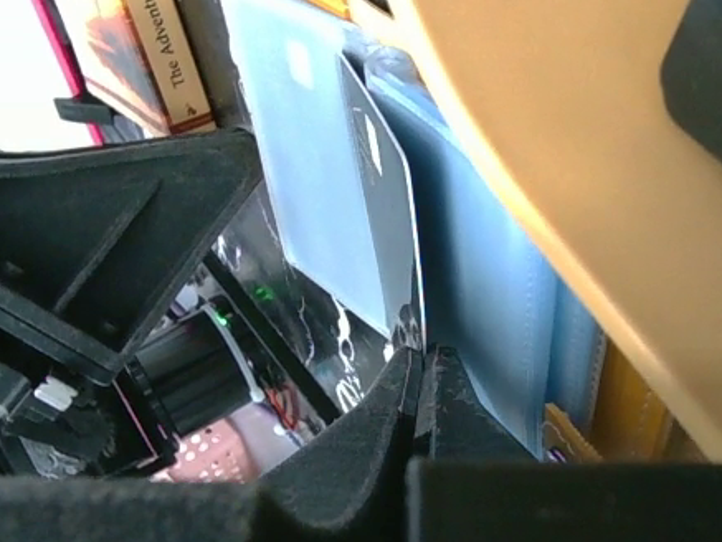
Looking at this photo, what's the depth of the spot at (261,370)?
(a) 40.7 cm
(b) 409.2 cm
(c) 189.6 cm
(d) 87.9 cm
(a) 40.7 cm
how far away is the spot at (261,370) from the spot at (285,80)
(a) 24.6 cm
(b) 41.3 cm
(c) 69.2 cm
(a) 24.6 cm
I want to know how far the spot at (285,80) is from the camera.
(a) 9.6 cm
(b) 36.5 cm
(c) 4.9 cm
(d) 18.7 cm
(d) 18.7 cm
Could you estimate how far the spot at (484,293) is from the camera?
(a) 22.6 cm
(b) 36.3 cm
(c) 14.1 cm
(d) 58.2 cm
(c) 14.1 cm
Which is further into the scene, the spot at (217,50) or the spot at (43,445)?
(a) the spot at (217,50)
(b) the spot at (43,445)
(b) the spot at (43,445)
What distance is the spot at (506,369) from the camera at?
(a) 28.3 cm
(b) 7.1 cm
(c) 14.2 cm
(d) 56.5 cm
(c) 14.2 cm
